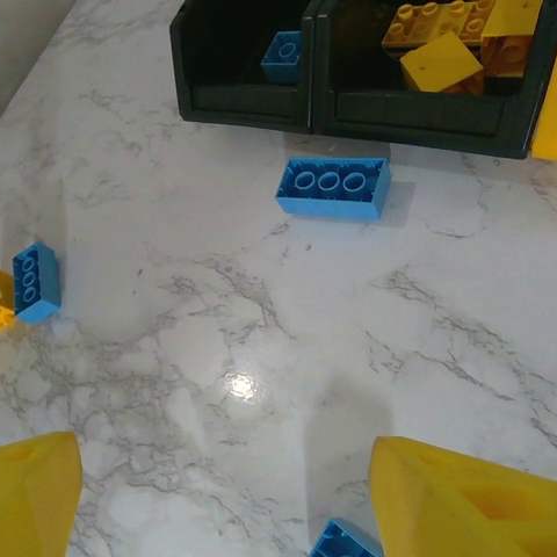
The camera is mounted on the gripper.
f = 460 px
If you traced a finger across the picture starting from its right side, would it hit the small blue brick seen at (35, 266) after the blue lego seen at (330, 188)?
yes

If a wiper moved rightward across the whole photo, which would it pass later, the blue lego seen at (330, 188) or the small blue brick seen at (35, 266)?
the blue lego

